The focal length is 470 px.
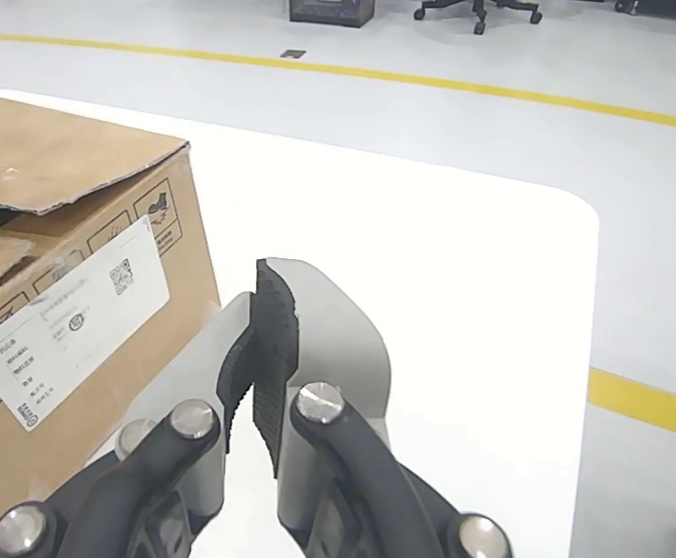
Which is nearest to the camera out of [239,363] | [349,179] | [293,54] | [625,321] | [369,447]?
[369,447]

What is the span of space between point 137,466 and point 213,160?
56.2 cm

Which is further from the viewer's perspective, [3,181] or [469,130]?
[469,130]

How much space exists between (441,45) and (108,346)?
110.17 inches

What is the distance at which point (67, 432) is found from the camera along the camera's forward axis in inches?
10.58

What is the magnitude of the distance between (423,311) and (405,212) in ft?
0.455

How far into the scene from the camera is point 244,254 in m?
0.463

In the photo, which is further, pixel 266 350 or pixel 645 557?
pixel 645 557

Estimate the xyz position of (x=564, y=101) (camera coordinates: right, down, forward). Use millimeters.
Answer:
(967, -763, 2208)

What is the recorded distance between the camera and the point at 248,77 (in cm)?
233.0

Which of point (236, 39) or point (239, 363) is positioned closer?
point (239, 363)

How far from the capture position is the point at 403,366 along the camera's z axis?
380 mm

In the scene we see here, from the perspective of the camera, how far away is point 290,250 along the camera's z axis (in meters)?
0.472

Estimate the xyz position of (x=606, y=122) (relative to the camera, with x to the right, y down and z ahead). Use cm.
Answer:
(108.1, -63.2, 208.5)

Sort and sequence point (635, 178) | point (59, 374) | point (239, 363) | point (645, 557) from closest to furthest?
point (239, 363) < point (59, 374) < point (645, 557) < point (635, 178)

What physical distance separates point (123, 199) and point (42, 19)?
12.862 ft

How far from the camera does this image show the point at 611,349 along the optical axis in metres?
1.230

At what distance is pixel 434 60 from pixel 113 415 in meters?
2.577

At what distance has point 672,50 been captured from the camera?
106.79 inches

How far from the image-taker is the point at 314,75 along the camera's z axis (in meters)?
2.343

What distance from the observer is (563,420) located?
354 mm

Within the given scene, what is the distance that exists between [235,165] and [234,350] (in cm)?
51.3

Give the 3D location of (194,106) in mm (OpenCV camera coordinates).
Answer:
(-678, -781, 2090)
